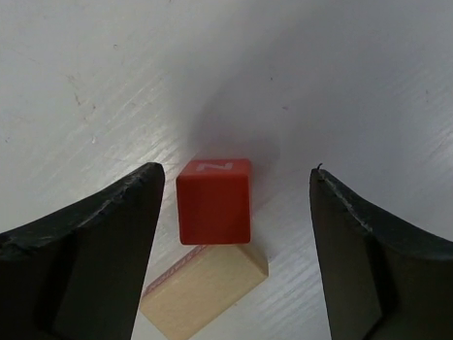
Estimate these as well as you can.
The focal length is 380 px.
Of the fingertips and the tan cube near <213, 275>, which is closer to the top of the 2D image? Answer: The fingertips are closer to the top edge than the tan cube near <213, 275>.
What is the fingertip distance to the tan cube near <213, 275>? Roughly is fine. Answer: Around 5 cm, I'd say.
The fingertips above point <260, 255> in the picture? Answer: Yes.
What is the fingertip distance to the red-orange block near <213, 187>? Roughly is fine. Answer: Around 1 cm, I'd say.
